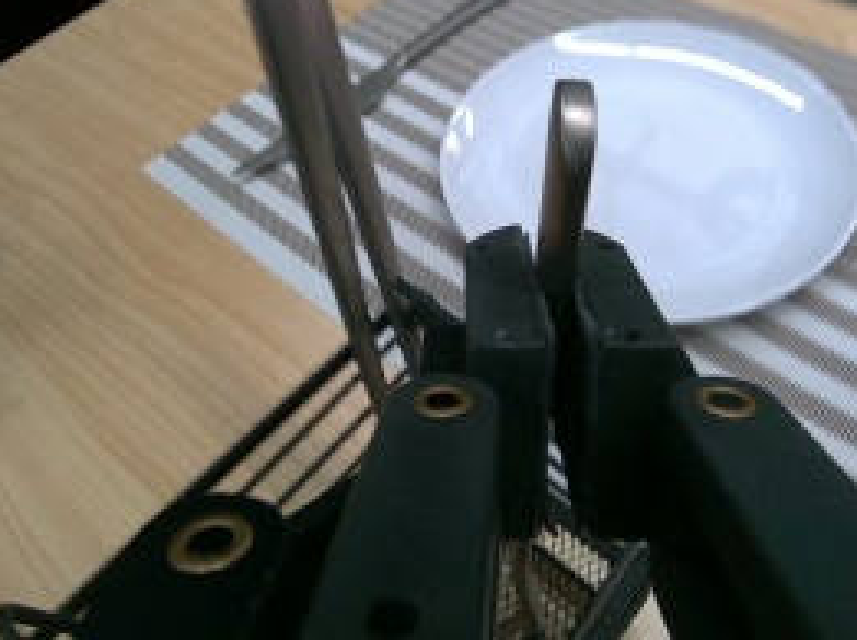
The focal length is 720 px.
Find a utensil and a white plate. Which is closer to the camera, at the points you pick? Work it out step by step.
Utensil: pixel (425, 41), depth ≈ 44.6 cm
White plate: pixel (727, 185), depth ≈ 34.7 cm
Compare the depths: 34.7 < 44.6
Answer: white plate
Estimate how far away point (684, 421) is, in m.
0.068
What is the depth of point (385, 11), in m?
0.481
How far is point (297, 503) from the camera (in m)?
0.279
